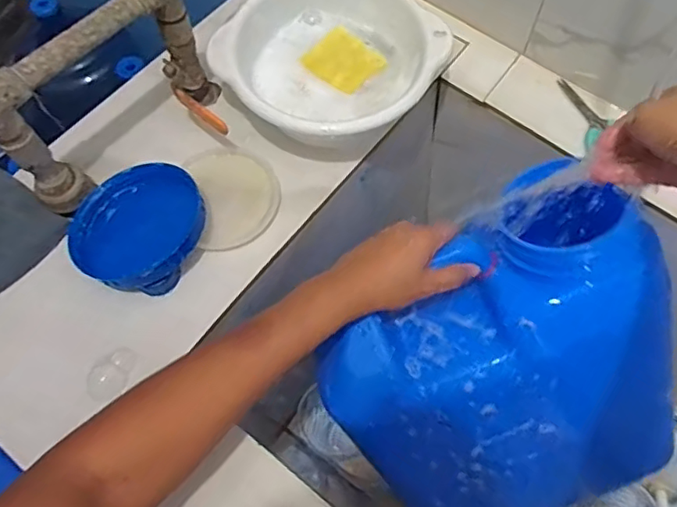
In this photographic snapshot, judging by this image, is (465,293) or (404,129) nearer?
(465,293)

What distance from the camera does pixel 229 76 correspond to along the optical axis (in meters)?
0.526

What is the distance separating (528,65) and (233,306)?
42.2 cm

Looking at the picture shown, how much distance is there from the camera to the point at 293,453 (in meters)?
0.881

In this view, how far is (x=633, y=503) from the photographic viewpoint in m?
0.842

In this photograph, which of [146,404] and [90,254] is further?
[90,254]

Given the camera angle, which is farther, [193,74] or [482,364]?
[193,74]

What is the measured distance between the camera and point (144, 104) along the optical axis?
0.636 meters

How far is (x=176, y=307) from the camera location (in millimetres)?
549

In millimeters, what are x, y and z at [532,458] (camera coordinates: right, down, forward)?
(197, 207, 594)

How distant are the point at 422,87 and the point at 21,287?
1.392 ft

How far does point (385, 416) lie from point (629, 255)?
0.247m

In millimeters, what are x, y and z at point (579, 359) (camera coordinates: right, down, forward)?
(208, 90, 494)

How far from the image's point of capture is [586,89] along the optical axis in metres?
0.613

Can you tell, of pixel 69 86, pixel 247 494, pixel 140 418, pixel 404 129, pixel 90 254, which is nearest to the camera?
pixel 140 418

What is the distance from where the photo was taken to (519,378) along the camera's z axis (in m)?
0.502

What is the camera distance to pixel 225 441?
1.650ft

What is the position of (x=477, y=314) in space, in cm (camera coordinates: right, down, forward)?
(12.6, 5.5, 52.2)

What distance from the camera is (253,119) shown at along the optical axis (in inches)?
24.97

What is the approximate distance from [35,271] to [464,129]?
1.662ft

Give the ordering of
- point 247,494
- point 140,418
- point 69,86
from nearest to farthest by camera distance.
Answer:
point 140,418 < point 247,494 < point 69,86

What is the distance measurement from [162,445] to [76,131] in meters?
0.394

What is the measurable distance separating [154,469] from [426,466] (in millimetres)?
291
